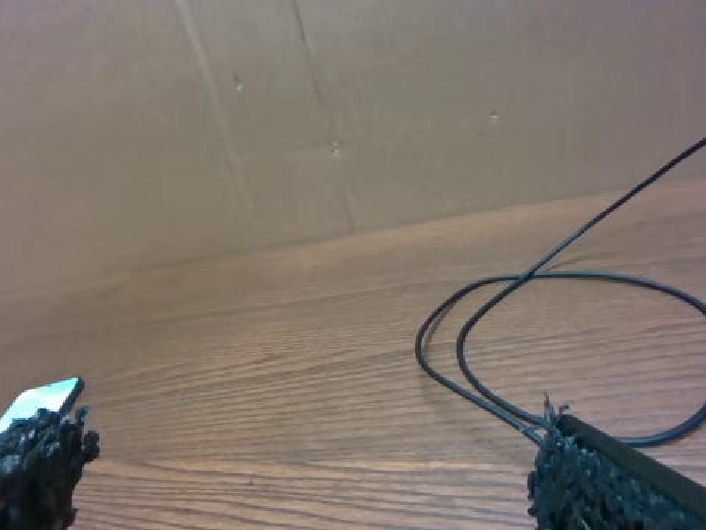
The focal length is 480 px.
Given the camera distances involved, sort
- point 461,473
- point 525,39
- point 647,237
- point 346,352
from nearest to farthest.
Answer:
point 461,473, point 346,352, point 647,237, point 525,39

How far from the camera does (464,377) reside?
14.09 inches

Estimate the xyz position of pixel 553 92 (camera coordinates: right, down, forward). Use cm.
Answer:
(21.5, -18.7, 53.1)

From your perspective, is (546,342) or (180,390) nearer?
(546,342)

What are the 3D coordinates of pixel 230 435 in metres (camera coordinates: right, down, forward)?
(-0.096, 0.132, 0.365)

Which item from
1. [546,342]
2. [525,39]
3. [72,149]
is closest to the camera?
[546,342]

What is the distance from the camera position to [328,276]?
1.823 ft

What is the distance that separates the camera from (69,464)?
3.41 inches

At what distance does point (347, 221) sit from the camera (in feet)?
2.096

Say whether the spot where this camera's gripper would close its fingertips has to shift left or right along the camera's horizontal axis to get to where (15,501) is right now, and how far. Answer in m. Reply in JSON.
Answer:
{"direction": "left", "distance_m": 0.046}

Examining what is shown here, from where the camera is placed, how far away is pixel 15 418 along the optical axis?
1.465 feet

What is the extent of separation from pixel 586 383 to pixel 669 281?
135mm

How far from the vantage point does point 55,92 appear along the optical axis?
61.4 cm

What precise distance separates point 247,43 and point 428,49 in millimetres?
209

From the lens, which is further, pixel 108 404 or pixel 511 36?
pixel 511 36

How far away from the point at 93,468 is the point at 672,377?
42.2 cm

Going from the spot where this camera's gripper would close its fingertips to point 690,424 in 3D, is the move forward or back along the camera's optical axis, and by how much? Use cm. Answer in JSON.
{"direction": "forward", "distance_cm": 18.5}

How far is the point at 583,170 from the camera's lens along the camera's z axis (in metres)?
0.564

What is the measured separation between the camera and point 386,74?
1.793 ft

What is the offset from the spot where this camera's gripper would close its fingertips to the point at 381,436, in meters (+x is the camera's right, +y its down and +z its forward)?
(0.027, 0.083, 0.235)

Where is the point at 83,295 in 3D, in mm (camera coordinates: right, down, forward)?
(-423, 47, 712)

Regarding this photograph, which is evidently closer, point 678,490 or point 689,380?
point 678,490

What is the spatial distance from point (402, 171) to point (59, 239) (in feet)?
1.823

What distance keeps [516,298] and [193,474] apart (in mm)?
300

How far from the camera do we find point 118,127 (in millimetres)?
624

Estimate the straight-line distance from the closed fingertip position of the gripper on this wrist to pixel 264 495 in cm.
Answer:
24.9

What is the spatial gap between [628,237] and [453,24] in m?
0.279
